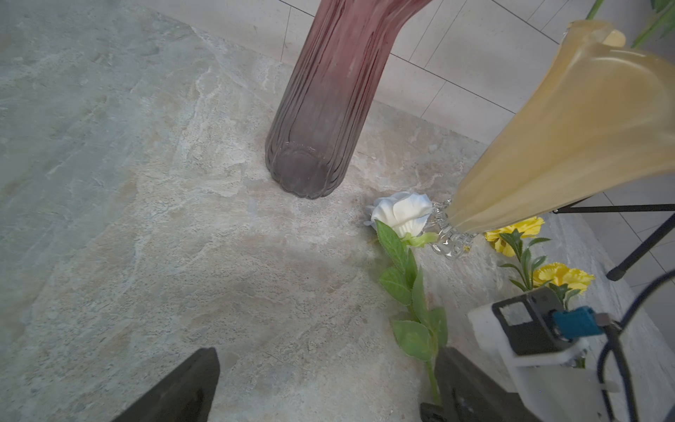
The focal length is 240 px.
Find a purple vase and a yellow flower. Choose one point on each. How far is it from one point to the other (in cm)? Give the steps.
Purple vase: pixel (329, 94), depth: about 20.0 cm
Yellow flower: pixel (577, 279), depth: about 31.0 cm
Difference in the image plane: about 37.0 cm
Depth difference = 31.0 - 20.0 = 11.0 cm
Straight-line distance = sqrt(difference in the image plane^2 + depth difference^2) = sqrt(37.0^2 + 11.0^2) = 38.6 cm
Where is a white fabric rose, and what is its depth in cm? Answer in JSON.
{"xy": [402, 210], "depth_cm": 28.5}
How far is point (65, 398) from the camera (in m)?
0.143
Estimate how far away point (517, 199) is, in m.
0.237
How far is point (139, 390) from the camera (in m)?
0.156
